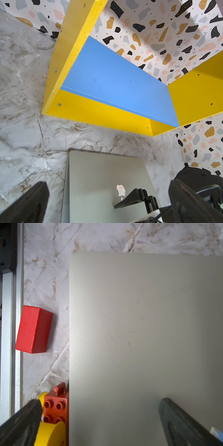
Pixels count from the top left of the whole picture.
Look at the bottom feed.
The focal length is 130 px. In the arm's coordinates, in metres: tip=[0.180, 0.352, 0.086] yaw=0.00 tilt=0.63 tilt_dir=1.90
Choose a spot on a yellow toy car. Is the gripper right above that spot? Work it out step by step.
Yellow toy car: pixel (54, 416)
Spot straight below the gripper: (114, 382)
Error right in the picture ≈ -0.068 m
Error up in the picture ≈ -0.034 m
Picture right, in the arm's axes = (cos(yaw), sin(yaw)) = (cos(0.00), sin(0.00)) = (1.000, 0.000)
Picture up, in the arm's axes = (-sin(yaw), cos(yaw)) = (0.000, 1.000)
Move = error right · picture right + error up · picture up = -0.068 · (1.000, 0.000) + (-0.034) · (0.000, 1.000) = (-0.068, -0.034) m
New position = tip + move = (0.180, 0.352) + (-0.068, -0.034) = (0.112, 0.318) m
Distance to move = √((-0.068)² + (-0.034)²) = 0.076 m
Lined up (within 0.02 m)? 0.076 ≥ 0.02, so no
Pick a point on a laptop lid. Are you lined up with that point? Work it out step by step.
Laptop lid: pixel (167, 328)
Spot straight below the gripper: (114, 382)
Error right in the picture ≈ 0.052 m
Error up in the picture ≈ 0.055 m
Picture right, in the arm's axes = (cos(yaw), sin(yaw)) = (cos(0.00), sin(0.00)) = (1.000, 0.000)
Picture up, in the arm's axes = (-sin(yaw), cos(yaw)) = (0.000, 1.000)
Move = error right · picture right + error up · picture up = 0.052 · (1.000, 0.000) + 0.055 · (0.000, 1.000) = (0.052, 0.055) m
New position = tip + move = (0.180, 0.352) + (0.052, 0.055) = (0.232, 0.407) m
Distance to move = √(0.052² + 0.055²) = 0.076 m
Lined up (within 0.02 m)? 0.076 ≥ 0.02, so no
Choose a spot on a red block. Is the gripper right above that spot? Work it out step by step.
Red block: pixel (34, 329)
Spot straight below the gripper: (114, 382)
Error right in the picture ≈ -0.102 m
Error up in the picture ≈ 0.063 m
Picture right, in the arm's axes = (cos(yaw), sin(yaw)) = (cos(0.00), sin(0.00)) = (1.000, 0.000)
Picture up, in the arm's axes = (-sin(yaw), cos(yaw)) = (0.000, 1.000)
Move = error right · picture right + error up · picture up = -0.102 · (1.000, 0.000) + 0.063 · (0.000, 1.000) = (-0.102, 0.063) m
New position = tip + move = (0.180, 0.352) + (-0.102, 0.063) = (0.078, 0.415) m
Distance to move = √((-0.102)² + 0.063²) = 0.120 m
Lined up (within 0.02 m)? 0.120 ≥ 0.02, so no
